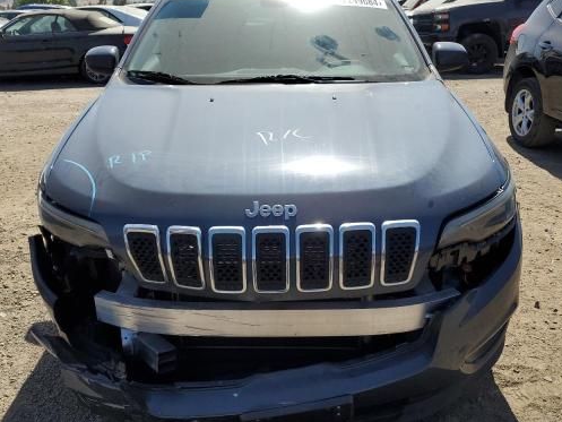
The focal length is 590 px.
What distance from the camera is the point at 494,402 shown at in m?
2.67

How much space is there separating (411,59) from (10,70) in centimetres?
1069

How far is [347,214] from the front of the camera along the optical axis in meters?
1.95

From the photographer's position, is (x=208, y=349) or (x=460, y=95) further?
(x=460, y=95)

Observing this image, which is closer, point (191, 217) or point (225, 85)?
point (191, 217)

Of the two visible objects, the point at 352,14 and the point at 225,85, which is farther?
the point at 352,14

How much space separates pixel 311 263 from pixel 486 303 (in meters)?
0.68

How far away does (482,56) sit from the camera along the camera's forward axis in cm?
1156

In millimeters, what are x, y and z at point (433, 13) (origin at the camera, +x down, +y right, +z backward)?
(-3895, 3005, -11466)

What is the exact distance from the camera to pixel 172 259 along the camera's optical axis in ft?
6.43

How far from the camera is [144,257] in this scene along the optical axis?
2.01 meters

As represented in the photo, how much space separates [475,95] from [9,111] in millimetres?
7423

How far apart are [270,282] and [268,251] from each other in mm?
106

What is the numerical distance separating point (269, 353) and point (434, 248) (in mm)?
712

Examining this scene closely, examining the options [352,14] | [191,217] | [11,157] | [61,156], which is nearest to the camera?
[191,217]

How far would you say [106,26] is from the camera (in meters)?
11.7

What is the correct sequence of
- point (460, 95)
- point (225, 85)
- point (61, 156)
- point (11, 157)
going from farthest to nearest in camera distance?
point (460, 95), point (11, 157), point (225, 85), point (61, 156)

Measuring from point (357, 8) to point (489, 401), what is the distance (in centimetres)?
236

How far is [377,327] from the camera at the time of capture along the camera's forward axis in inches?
78.6

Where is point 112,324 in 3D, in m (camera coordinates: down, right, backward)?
(0.40, -0.60, -2.11)

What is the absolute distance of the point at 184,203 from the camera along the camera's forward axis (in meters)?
2.01

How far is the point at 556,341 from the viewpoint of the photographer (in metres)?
3.09

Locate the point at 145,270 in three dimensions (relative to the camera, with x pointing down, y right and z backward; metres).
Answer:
(0.21, -0.47, -2.02)
